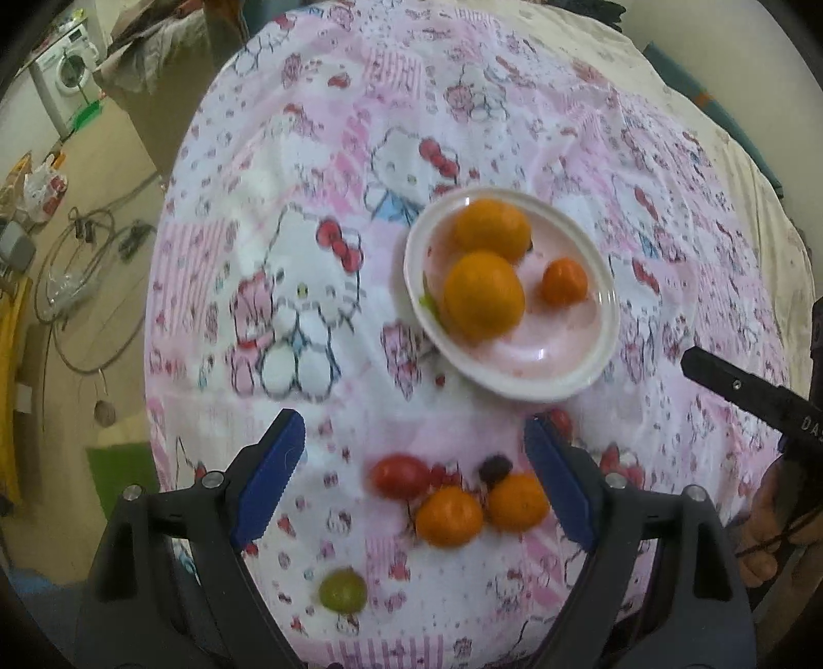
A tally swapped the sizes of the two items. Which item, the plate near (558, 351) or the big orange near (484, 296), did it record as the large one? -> the big orange
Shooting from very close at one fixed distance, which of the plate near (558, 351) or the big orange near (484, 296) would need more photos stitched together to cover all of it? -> the plate
